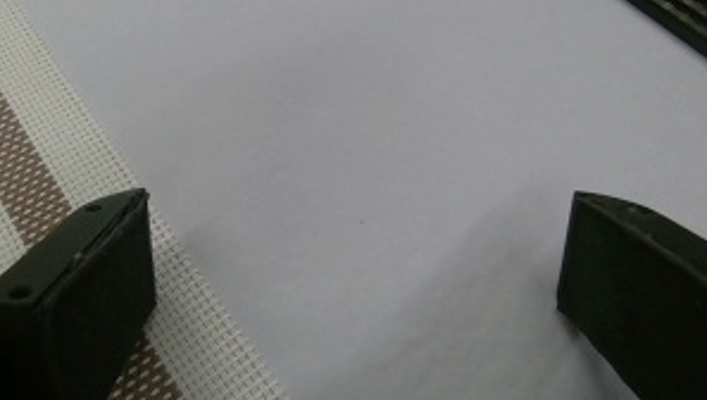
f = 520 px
From the lens, the rods located at [691, 3] is about 5.4 inches away.
Measured from the camera, point [579, 103] is 5.0 inches away.
The Euclidean distance from point [105, 382] to point [579, 103] measures 4.5 inches.
The depth of point [293, 110] is 4.8 inches.
Measured from the camera, the farther of point [639, 48] and point [443, 384] is point [639, 48].
Point [636, 132] is at a depth of 4.9 inches.
Weighing point [3, 55] against point [105, 382] for camera distance, the nearer is point [105, 382].
